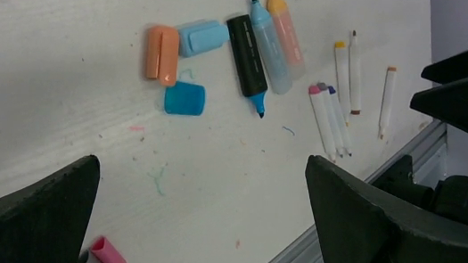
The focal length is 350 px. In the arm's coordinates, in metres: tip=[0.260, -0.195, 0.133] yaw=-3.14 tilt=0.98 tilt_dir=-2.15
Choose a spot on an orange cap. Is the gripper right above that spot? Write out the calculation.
Orange cap: pixel (160, 53)
Where the gripper would land: (98, 126)
Error right in the image ≈ 0.041 m
Error up in the image ≈ 0.052 m
Image right, in the arm's axes = (cos(yaw), sin(yaw)) = (cos(-3.14), sin(-3.14)) = (-1.000, -0.002)
Image up, in the arm's axes = (-sin(yaw), cos(yaw)) = (0.002, -1.000)
Move = error right · image right + error up · image up = 0.041 · (-1.000, -0.002) + 0.052 · (0.002, -1.000) = (-0.041, -0.052) m
New position = tip + move = (0.260, -0.195) + (-0.041, -0.052) = (0.219, -0.247) m
Length of the move = √((-0.041)² + (-0.052)²) = 0.066 m
Lined up (within 0.02 m)? 0.066 ≥ 0.02, so no
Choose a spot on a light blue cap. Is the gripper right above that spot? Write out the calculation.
Light blue cap: pixel (201, 36)
Where the gripper would land: (98, 126)
Error right in the image ≈ 0.078 m
Error up in the image ≈ 0.068 m
Image right, in the arm's axes = (cos(yaw), sin(yaw)) = (cos(-3.14), sin(-3.14)) = (-1.000, -0.002)
Image up, in the arm's axes = (-sin(yaw), cos(yaw)) = (0.002, -1.000)
Move = error right · image right + error up · image up = 0.078 · (-1.000, -0.002) + 0.068 · (0.002, -1.000) = (-0.078, -0.068) m
New position = tip + move = (0.260, -0.195) + (-0.078, -0.068) = (0.182, -0.263) m
Length of the move = √((-0.078)² + (-0.068)²) = 0.103 m
Lined up (within 0.02 m)? 0.103 ≥ 0.02, so no
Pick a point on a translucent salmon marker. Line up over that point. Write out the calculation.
Translucent salmon marker: pixel (277, 7)
Where the gripper would land: (98, 126)
Error right in the image ≈ 0.174 m
Error up in the image ≈ 0.105 m
Image right, in the arm's axes = (cos(yaw), sin(yaw)) = (cos(-3.14), sin(-3.14)) = (-1.000, -0.002)
Image up, in the arm's axes = (-sin(yaw), cos(yaw)) = (0.002, -1.000)
Move = error right · image right + error up · image up = 0.174 · (-1.000, -0.002) + 0.105 · (0.002, -1.000) = (-0.174, -0.105) m
New position = tip + move = (0.260, -0.195) + (-0.174, -0.105) = (0.086, -0.300) m
Length of the move = √((-0.174)² + (-0.105)²) = 0.203 m
Lined up before the move (within 0.02 m)? 0.203 ≥ 0.02, so no
